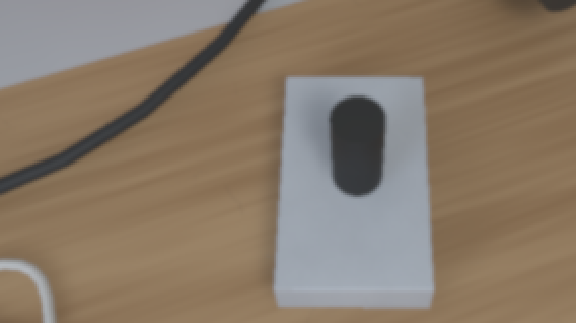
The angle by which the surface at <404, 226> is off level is 0°.
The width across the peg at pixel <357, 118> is 0.019 metres.
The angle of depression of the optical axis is 59°.
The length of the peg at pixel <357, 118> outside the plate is 0.036 metres.
